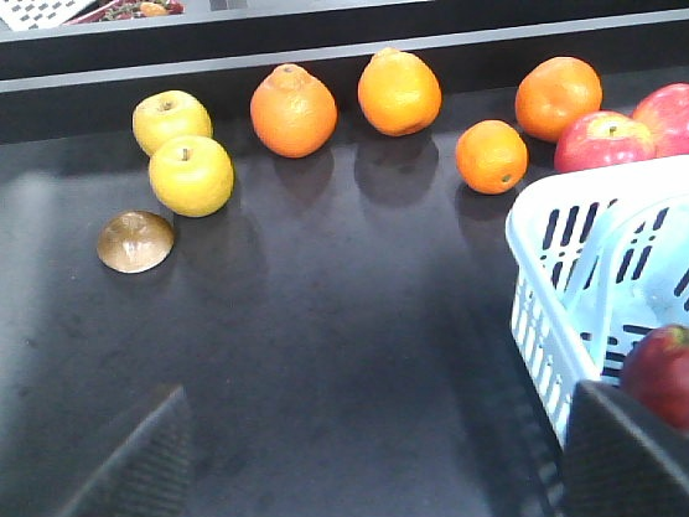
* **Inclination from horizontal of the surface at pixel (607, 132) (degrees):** 10
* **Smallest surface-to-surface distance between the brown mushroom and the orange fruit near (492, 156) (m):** 0.29
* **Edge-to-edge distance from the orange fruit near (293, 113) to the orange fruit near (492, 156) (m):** 0.14
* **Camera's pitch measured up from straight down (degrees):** 40
